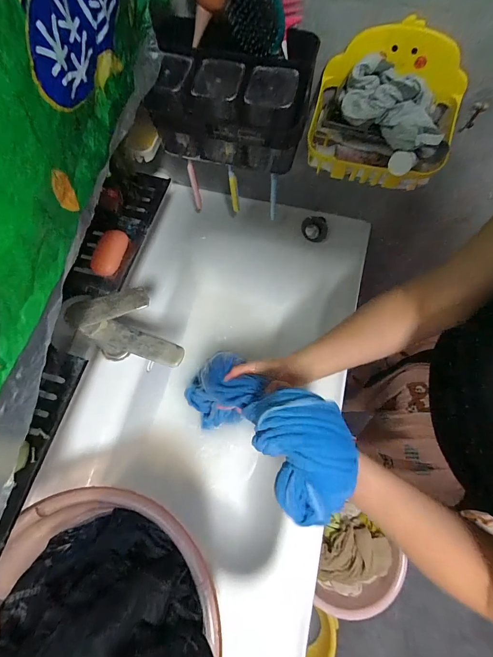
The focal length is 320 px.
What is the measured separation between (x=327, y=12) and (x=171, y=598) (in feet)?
2.465

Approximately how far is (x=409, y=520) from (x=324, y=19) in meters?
0.619

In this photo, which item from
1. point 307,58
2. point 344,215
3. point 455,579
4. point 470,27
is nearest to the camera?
point 455,579

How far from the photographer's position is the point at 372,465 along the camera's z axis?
1.338ft

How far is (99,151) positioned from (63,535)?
548 millimetres

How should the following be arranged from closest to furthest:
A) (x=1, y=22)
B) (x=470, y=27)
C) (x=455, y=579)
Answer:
(x=1, y=22) → (x=455, y=579) → (x=470, y=27)

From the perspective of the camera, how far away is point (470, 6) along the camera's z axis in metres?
0.360

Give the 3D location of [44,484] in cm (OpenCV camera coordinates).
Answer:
(-33.3, 25.7, 53.1)

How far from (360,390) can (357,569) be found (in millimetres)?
663

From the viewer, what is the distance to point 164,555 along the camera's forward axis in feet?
1.429

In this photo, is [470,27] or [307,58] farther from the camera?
[307,58]

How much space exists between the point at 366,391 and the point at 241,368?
1.232ft

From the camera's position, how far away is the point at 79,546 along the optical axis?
1.583ft

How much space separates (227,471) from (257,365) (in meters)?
0.280

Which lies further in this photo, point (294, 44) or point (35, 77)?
point (294, 44)

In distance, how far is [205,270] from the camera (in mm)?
763

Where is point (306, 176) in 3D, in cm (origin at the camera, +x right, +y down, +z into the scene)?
(11.9, -30.5, 62.6)

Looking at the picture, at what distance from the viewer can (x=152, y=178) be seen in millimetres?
566

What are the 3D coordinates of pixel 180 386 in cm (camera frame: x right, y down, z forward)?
(-14.9, 13.0, 72.2)

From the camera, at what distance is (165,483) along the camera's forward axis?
61.5 centimetres

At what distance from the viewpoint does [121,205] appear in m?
0.528

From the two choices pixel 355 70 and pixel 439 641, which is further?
pixel 439 641

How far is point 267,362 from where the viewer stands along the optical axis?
51.4cm
